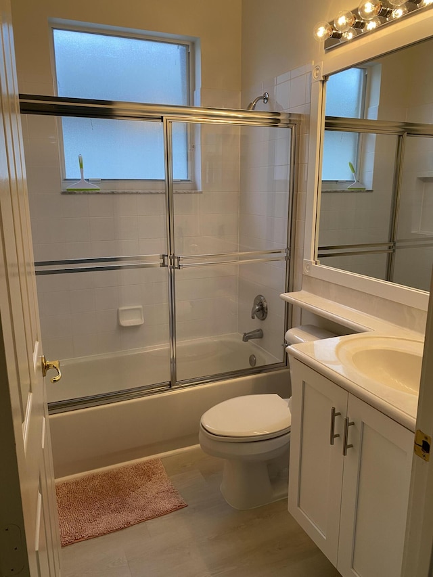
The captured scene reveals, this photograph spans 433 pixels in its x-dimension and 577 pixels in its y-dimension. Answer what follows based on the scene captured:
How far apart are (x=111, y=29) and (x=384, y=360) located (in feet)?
8.26

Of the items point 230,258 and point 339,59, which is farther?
point 230,258

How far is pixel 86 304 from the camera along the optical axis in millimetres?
2729

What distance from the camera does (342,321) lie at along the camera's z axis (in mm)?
1912

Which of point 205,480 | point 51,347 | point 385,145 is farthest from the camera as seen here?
point 51,347

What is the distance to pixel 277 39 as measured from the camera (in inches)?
98.9

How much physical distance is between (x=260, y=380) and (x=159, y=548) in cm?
112

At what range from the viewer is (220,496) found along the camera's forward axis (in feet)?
6.88

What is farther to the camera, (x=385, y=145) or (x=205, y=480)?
(x=205, y=480)

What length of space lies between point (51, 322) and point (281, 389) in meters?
1.49

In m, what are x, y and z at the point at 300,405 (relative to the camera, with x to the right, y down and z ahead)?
(0.30, 0.42, 1.55)

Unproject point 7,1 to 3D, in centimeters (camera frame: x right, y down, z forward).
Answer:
(-40, -55, 82)

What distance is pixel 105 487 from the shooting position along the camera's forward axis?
2162 millimetres

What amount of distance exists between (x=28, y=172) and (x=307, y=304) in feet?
5.65

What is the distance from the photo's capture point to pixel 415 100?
1630mm

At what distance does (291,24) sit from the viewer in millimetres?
2369

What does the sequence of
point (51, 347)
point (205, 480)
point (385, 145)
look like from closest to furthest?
point (385, 145), point (205, 480), point (51, 347)

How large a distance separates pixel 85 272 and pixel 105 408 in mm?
794

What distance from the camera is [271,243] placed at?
269 cm

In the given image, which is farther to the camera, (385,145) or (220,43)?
(220,43)

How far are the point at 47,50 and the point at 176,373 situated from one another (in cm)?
200

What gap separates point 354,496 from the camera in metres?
1.30

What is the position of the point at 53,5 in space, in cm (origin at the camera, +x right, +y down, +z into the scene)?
(-93, -162, 247)
